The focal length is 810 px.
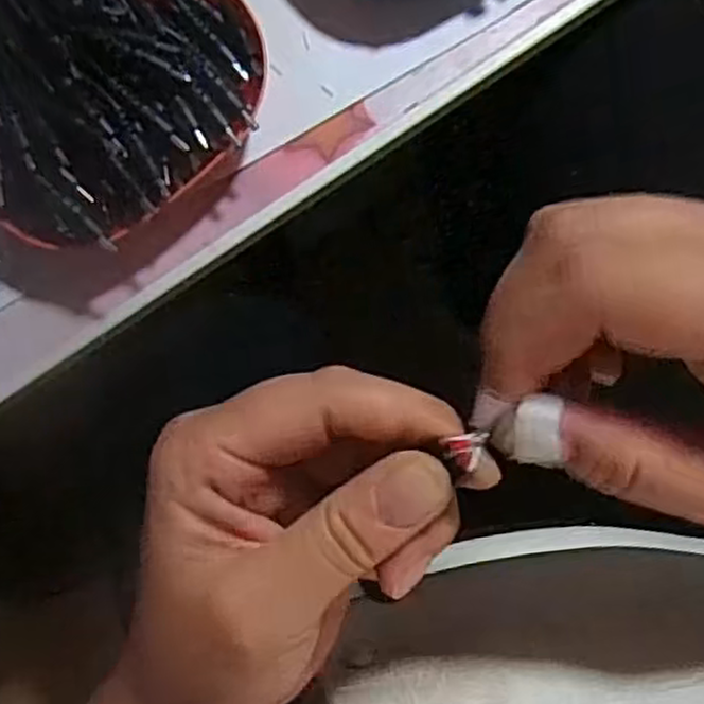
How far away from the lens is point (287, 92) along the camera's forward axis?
0.367 metres

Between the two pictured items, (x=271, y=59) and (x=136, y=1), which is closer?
(x=136, y=1)

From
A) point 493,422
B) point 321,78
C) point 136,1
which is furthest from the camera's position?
point 321,78

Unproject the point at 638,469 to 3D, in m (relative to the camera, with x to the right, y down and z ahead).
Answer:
(0.062, 0.026, 0.179)

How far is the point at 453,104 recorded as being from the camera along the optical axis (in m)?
0.370

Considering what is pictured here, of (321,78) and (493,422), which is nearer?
(493,422)

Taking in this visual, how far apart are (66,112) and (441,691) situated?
24.5 cm

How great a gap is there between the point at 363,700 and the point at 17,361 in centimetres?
21.9

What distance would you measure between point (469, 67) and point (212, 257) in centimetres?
14.0

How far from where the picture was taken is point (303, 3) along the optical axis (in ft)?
1.269

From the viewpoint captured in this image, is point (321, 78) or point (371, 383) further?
point (321, 78)

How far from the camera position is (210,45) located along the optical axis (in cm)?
33.5

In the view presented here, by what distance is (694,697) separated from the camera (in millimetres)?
222

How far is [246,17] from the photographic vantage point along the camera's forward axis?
0.340 metres

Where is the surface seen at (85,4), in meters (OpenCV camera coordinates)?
(-0.105, -0.135, 0.317)

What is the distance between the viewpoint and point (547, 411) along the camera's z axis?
0.181m

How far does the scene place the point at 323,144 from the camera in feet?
1.194

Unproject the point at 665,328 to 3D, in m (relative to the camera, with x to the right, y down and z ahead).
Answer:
(0.060, -0.004, 0.161)

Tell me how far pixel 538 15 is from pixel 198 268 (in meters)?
0.185

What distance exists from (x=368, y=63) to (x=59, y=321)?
180 mm

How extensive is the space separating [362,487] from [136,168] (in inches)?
7.36

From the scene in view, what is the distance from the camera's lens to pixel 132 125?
1.043 ft

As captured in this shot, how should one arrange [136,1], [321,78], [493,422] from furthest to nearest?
[321,78]
[136,1]
[493,422]
